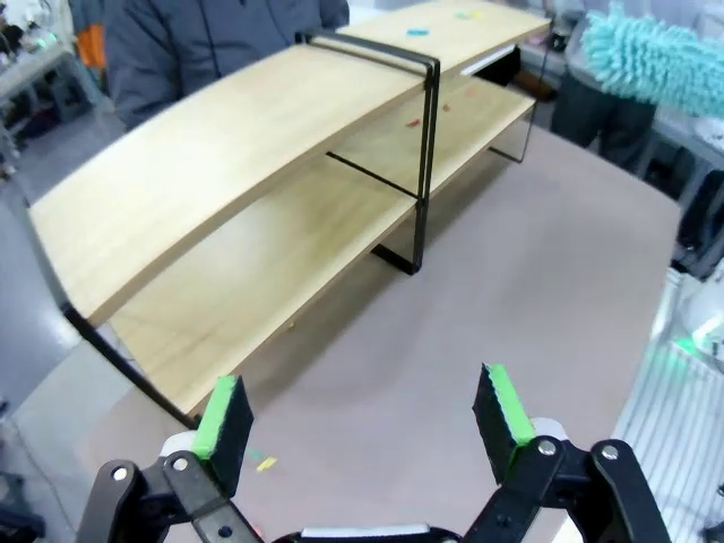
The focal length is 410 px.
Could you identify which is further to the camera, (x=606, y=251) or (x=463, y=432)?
(x=606, y=251)

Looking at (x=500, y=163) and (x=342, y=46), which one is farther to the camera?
(x=500, y=163)

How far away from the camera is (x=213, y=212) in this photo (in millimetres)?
287

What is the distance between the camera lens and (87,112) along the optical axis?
2.65m

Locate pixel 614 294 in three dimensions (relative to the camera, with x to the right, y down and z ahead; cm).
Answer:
(44.4, 3.0, 62.7)

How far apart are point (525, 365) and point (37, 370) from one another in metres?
1.81

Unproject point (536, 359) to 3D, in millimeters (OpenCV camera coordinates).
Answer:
(261, 122, 567)

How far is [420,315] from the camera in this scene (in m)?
0.62

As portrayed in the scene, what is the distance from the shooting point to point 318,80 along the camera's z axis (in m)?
0.40

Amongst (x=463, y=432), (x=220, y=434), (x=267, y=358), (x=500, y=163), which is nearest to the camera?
(x=220, y=434)

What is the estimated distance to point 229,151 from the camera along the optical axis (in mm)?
332

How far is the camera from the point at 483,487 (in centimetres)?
46.1

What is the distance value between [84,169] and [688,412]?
1.06 metres

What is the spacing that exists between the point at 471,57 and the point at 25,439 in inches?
67.16

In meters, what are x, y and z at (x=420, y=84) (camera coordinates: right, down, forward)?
(0.061, -0.201, 0.393)

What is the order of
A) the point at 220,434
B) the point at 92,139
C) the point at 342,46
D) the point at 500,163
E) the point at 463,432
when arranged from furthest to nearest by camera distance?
the point at 92,139 → the point at 500,163 → the point at 463,432 → the point at 342,46 → the point at 220,434

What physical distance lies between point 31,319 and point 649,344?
2.30m

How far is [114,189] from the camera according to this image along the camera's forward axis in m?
0.31

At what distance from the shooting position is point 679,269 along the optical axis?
1595 millimetres

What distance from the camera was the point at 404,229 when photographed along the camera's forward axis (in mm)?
734

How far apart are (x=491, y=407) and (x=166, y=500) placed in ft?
0.32

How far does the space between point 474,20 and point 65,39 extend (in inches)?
83.91

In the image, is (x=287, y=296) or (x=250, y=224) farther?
(x=250, y=224)
